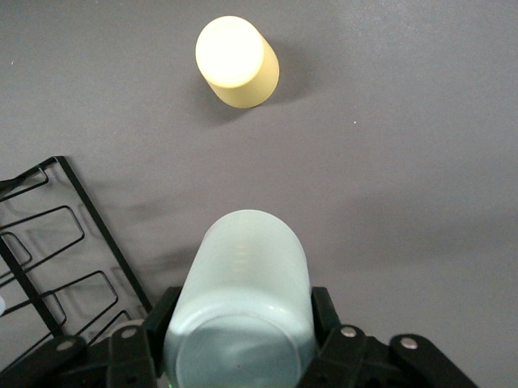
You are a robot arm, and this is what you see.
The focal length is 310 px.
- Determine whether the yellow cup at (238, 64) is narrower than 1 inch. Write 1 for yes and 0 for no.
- 0
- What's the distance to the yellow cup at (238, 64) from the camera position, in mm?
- 255 millimetres
